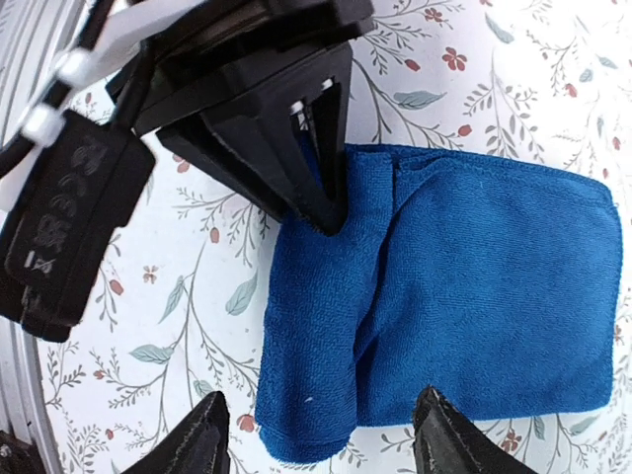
Would nudging the camera rightward bring the bundled blue towel at (466, 280) closer to the middle of the view?
yes

A puck slides from the floral table cover at (514, 79) horizontally toward the left border of the image. Will it go over the image's central vertical line?
yes

